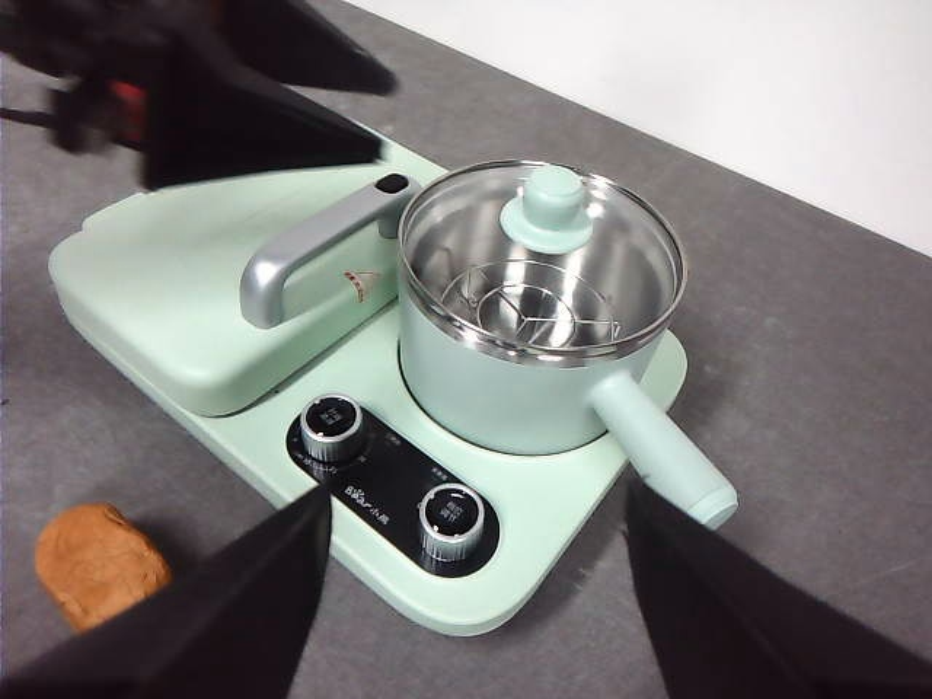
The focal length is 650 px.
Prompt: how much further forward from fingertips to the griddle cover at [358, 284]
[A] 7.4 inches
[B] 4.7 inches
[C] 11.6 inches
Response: C

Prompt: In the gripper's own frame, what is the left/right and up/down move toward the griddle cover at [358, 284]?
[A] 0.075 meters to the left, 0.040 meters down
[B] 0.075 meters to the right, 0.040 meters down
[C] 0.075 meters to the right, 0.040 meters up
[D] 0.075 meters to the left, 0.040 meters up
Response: A

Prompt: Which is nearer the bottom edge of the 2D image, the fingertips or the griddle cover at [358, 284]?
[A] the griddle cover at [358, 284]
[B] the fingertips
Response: B

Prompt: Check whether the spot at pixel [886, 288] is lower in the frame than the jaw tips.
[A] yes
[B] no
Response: B

